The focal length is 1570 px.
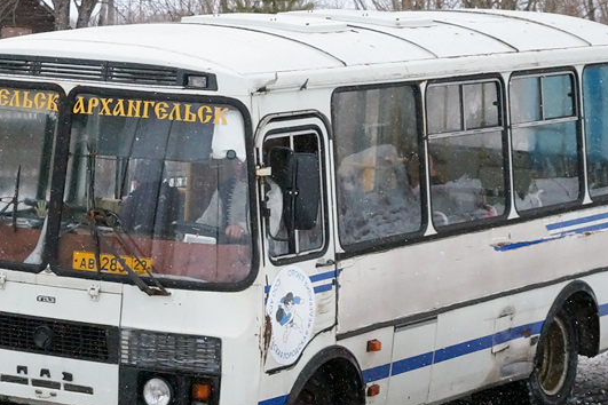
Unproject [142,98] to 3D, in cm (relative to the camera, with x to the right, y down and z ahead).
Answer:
(-80, -51, 770)

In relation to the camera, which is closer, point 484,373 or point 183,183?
point 183,183

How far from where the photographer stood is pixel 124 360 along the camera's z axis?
7.61m

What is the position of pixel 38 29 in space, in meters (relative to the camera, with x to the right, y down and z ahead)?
(-6.34, -4.14, 37.17)

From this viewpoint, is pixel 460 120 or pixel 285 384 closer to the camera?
pixel 285 384

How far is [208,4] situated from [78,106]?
39300 millimetres

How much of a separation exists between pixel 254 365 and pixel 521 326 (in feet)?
9.26

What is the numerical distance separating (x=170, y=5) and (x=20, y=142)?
21.7m

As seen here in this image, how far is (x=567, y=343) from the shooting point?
34.6 ft

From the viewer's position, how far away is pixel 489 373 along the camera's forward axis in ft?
31.5

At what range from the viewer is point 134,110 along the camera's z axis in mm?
7714

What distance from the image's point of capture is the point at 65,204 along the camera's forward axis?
780 centimetres

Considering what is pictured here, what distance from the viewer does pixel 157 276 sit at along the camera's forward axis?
757cm

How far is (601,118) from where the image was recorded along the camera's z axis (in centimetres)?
1084

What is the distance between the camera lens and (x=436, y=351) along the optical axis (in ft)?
29.8

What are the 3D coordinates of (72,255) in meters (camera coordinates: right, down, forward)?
(-1.14, 0.26, 7.72)

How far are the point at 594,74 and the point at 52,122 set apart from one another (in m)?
4.43

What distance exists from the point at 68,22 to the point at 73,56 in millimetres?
18729

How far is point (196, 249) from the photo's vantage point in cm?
760

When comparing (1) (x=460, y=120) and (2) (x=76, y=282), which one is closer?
(2) (x=76, y=282)

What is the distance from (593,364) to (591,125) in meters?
2.17
